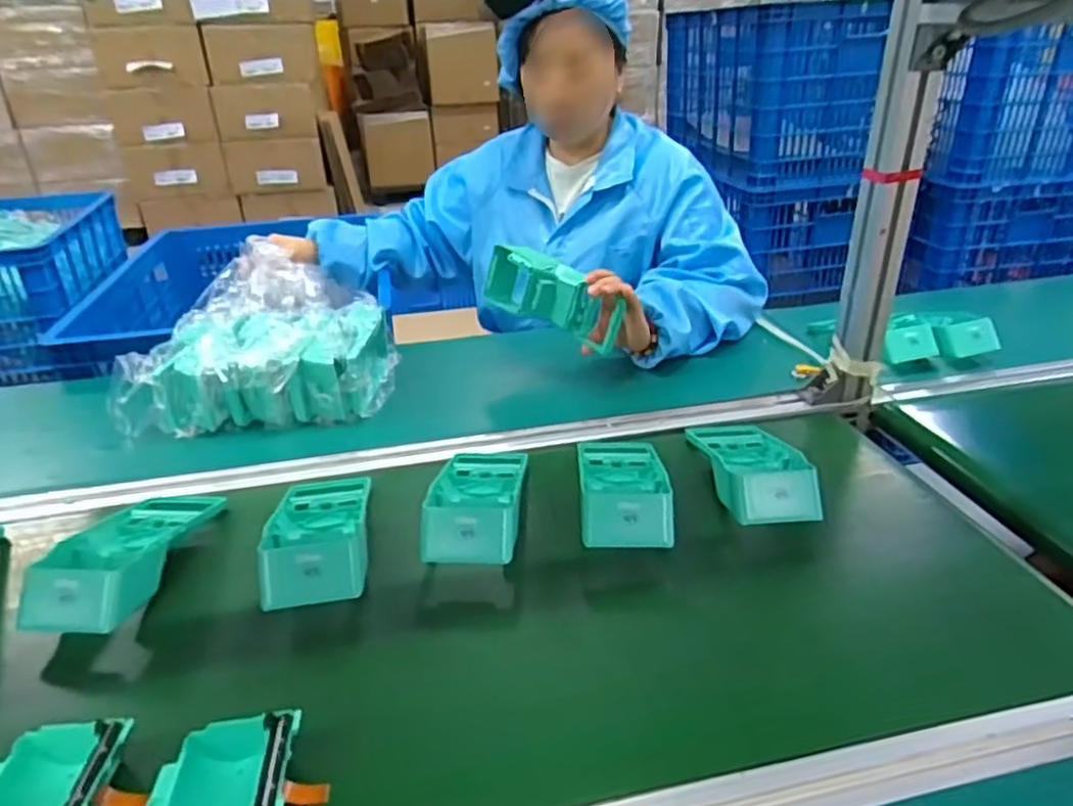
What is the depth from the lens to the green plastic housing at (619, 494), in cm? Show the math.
Edges: (625, 441), (625, 548)
True size across the line of sight: about 10.4 cm
Size in pixels = 548 - 441 = 107 px
Focal length: about 710 px
Depth = focal length * true size / size in pixels = 710 * 10.4 / 107 = 69.0 cm
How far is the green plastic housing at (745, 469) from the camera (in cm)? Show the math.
Edges: (686, 430), (822, 518)
True size across the line of sight: about 16.6 cm
Size in pixels = sqrt((822 - 686)^2 + (518 - 430)^2) = 162 px
Depth = focal length * true size / size in pixels = 710 * 16.6 / 162 = 72.8 cm
